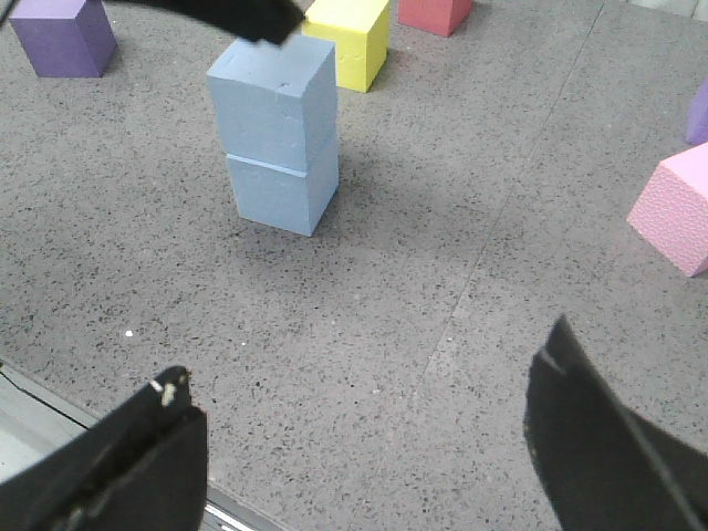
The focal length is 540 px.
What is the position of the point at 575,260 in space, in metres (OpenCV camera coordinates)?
(0.158, 0.005, 0.385)

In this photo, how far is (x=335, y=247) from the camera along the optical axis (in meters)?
0.39

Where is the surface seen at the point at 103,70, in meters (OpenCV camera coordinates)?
(-0.236, -0.174, 0.525)

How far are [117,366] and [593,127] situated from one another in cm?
42.0

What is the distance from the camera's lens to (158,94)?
0.51 meters

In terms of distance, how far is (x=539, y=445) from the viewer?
108 millimetres

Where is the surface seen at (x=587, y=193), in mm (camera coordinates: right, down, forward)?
(184, -46, 426)

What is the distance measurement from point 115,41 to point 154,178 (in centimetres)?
20.3

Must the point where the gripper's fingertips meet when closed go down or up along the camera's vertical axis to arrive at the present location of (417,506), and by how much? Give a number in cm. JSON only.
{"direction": "down", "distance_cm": 10.0}

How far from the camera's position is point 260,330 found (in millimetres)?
350

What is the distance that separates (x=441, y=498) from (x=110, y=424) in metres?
0.24

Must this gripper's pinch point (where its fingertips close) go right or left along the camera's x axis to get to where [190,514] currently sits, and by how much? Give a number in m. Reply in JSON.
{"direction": "left", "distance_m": 0.035}

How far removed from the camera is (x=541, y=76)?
52.3 cm

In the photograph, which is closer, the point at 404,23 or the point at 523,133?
the point at 523,133

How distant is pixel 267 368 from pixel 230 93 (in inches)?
6.57

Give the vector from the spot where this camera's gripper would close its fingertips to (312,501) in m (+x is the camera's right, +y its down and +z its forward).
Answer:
(-0.023, 0.098, 0.170)

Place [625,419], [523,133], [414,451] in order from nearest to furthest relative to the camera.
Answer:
[625,419]
[414,451]
[523,133]

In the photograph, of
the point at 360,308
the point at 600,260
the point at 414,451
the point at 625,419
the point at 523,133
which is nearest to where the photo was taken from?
the point at 625,419

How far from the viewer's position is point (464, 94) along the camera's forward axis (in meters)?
0.51

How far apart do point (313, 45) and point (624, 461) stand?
1.020 ft

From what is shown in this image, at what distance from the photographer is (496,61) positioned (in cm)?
53.9

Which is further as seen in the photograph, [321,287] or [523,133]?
[523,133]

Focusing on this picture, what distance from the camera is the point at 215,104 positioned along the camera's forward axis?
335 mm

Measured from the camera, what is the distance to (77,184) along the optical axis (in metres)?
0.43

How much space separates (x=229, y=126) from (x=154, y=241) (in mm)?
109

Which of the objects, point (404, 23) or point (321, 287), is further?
point (404, 23)

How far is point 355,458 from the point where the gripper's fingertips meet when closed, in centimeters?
20.1
